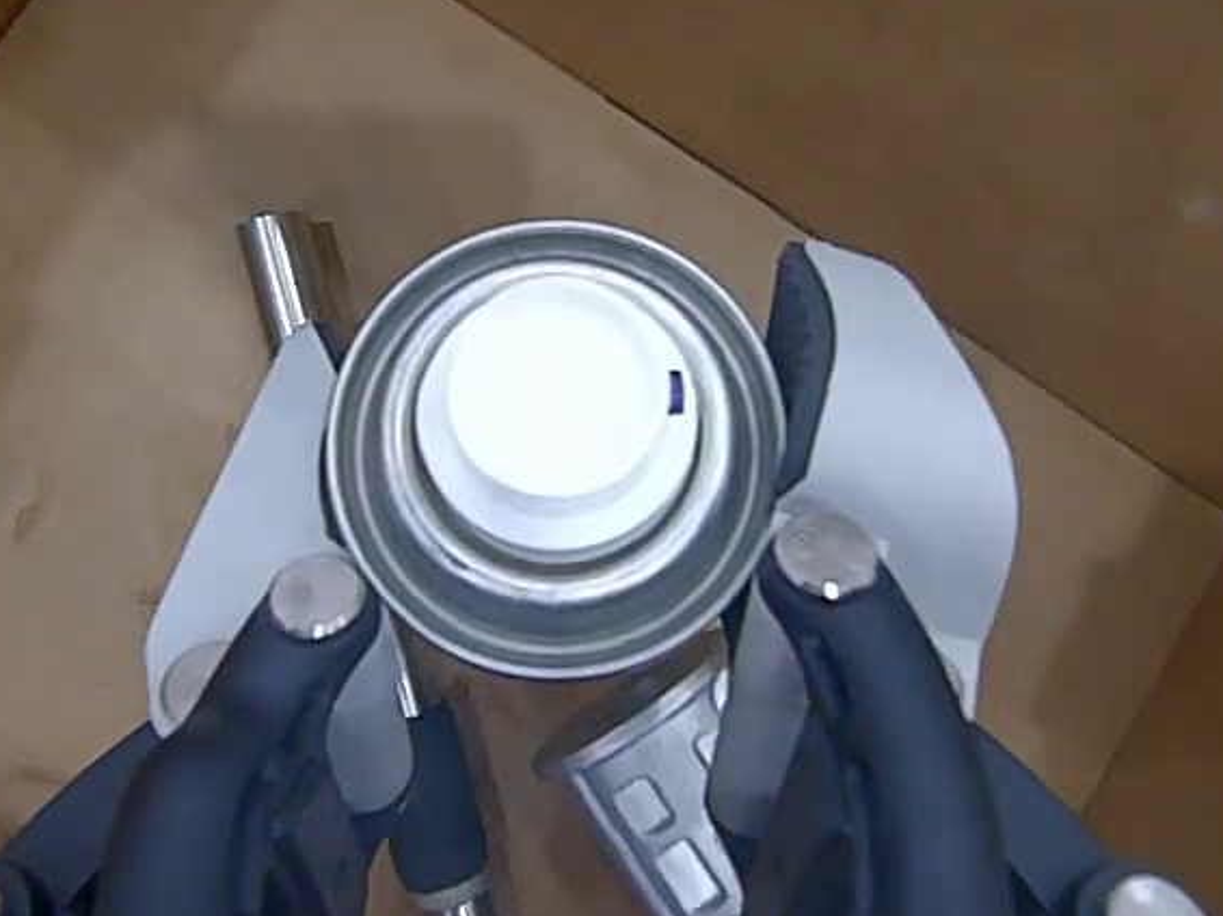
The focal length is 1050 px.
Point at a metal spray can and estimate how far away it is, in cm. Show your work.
Position in the image: (556, 530)
Endpoints: (528, 678), (579, 222)
Apparent size = √((579 - 528)² + (678 - 222)²) = 459 px
True size ≈ 4.5 cm
Distance from the camera = focal length × true size / apparent size = 1050 × 4.5 / 459 = 10.3 cm
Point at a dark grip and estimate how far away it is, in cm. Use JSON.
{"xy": [437, 822], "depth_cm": 19.5}
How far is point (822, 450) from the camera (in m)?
0.098
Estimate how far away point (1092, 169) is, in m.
0.140
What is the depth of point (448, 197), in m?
0.223
